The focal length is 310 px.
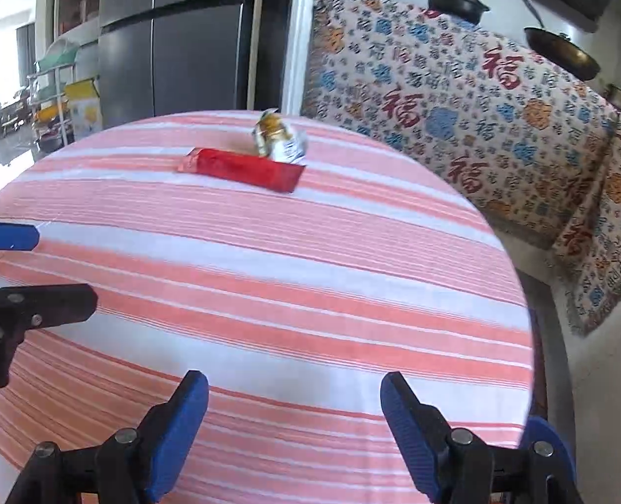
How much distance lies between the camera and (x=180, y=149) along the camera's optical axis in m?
0.336

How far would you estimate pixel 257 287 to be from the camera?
18.5 centimetres

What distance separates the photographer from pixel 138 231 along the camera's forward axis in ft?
0.690

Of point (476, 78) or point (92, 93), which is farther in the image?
point (92, 93)

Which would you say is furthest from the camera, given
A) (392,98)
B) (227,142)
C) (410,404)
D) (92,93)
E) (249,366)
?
(92,93)

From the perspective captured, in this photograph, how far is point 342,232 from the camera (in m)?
0.244

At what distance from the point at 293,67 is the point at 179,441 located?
0.903m

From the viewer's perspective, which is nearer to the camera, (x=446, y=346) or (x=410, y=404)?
(x=410, y=404)

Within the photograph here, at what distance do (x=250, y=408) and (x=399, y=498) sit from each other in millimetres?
84

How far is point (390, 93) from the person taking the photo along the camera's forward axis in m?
0.740

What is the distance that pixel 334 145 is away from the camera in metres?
0.409

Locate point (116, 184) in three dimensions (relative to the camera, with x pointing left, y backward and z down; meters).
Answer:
(0.198, -0.262, -0.076)

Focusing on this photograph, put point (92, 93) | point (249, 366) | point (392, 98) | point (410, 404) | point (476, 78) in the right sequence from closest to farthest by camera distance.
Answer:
1. point (410, 404)
2. point (249, 366)
3. point (476, 78)
4. point (392, 98)
5. point (92, 93)

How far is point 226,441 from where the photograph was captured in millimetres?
112

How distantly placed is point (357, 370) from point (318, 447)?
0.157 feet

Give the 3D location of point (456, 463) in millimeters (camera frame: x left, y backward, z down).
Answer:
(-40, -59, 54)

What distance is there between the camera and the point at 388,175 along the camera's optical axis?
0.357 meters

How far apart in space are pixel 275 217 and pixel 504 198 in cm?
80.5

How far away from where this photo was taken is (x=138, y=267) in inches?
7.19

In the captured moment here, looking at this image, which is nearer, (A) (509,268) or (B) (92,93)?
(A) (509,268)

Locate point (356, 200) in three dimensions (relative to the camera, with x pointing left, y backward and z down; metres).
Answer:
(-0.044, -0.289, -0.050)

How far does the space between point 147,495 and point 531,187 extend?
3.216ft

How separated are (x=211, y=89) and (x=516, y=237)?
1096 mm
